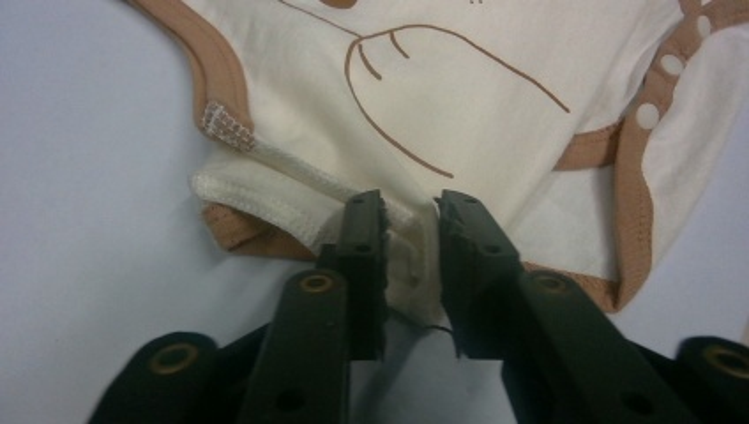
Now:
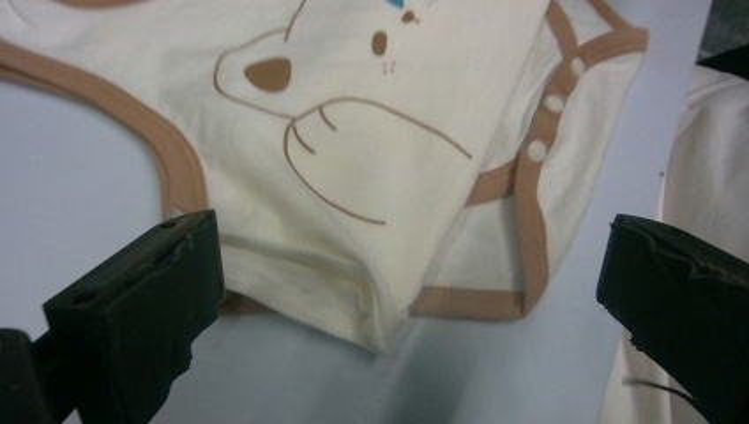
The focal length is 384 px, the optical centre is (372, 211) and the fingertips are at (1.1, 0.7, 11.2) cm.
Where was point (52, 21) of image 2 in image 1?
out of view
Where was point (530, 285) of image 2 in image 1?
[629, 273]
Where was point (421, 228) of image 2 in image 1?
[497, 187]
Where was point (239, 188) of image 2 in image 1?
[287, 106]
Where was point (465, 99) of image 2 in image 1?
[564, 46]
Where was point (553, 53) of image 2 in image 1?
[673, 9]
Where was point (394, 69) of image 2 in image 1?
[483, 0]
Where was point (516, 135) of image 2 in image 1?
[621, 96]
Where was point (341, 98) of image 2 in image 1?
[418, 24]
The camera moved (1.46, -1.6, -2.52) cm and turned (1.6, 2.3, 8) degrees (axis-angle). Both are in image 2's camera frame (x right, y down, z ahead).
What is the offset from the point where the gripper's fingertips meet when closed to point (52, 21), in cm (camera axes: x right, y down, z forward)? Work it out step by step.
In image 1: out of view, so can't triangulate
Depth by eye ~ 17.4 cm
Right of the camera ~ -14.7 cm
Down from the camera ~ -8.7 cm
Offset = (right, down, depth) - fingertips = (-14.7, -8.7, 17.4) - (1.1, 0.7, 11.2) = (-15.8, -9.4, 6.2) cm
Would the fingertips close on that exact spot? no
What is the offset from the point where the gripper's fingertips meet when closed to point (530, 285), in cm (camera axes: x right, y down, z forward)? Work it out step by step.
In image 1: (629, 273)
Lens distortion: small
Corrected for the turn = (629, 273) rotated by (-1.6, -2.3, -8) degrees = (615, 248)
Parallax in x = 615 - 530 = 85 px
Pixels from centre = 615 - 372 = 243 px
Depth = (focal length * move right - pixels from centre * move ahead) / parallax = (384 * 1.46 - 243 * (-2.52)) / 85 = (560.64 - (-612.36)) / 85 = 1173 / 85 = 13.8 cm
Right of the camera = (x - centre x) * depth / focal length = (530 - 372) * 13.8 / 384 = 5.7 cm
Down from the camera = (y - centre y) * depth / focal length = (285 - 211) * 13.8 / 384 = 2.7 cm
Offset = (right, down, depth) - fingertips = (5.7, 2.7, 13.8) - (1.1, 0.7, 11.2) = (4.6, 2.0, 2.6) cm
Would the fingertips close on that exact spot? no
